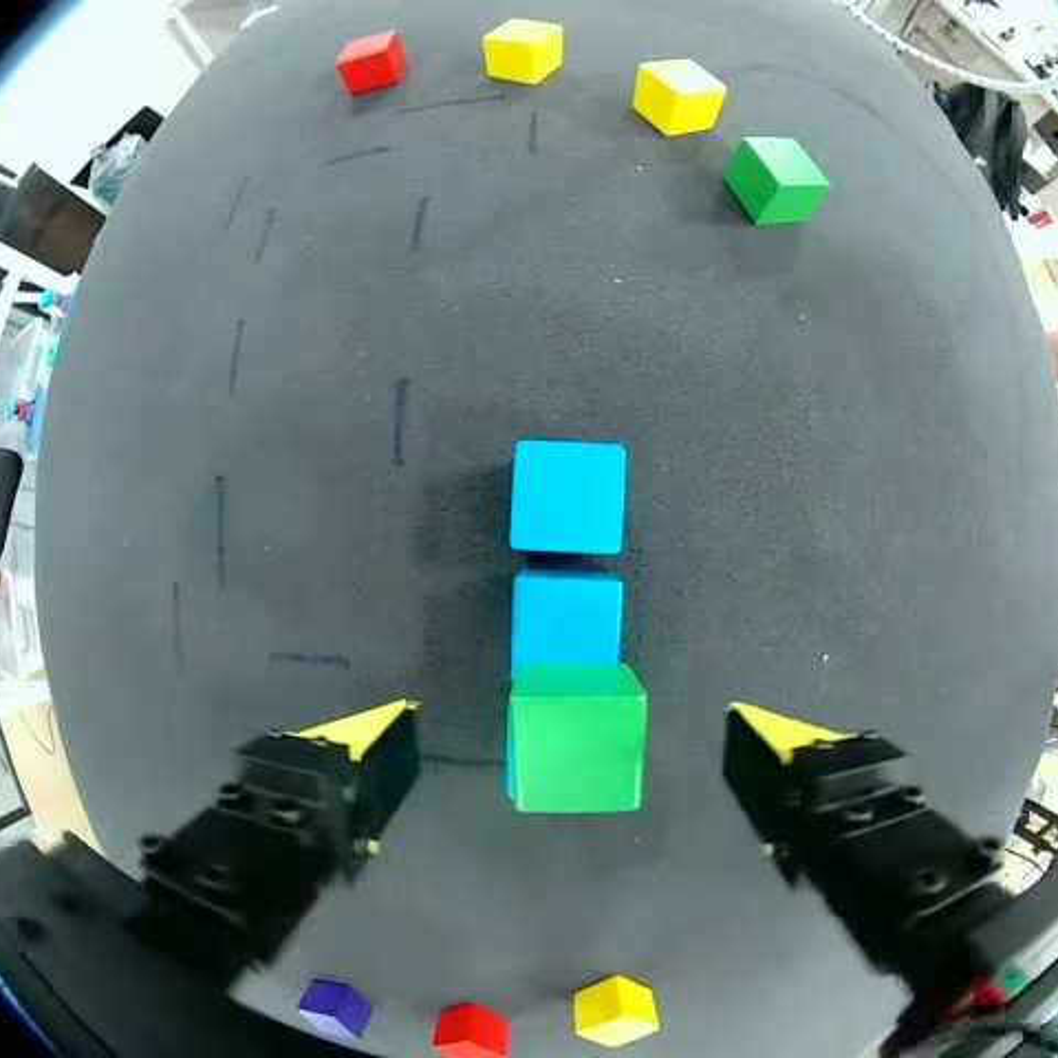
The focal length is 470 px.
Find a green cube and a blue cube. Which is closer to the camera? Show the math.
Green cube: at (574, 715), depth ≈ 9.6 cm
Blue cube: at (569, 483), depth ≈ 12.4 cm
Depths: 9.6 < 12.4
Closer to the camera: green cube
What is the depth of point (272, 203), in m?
0.150
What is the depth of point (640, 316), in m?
0.154
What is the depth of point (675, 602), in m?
0.154
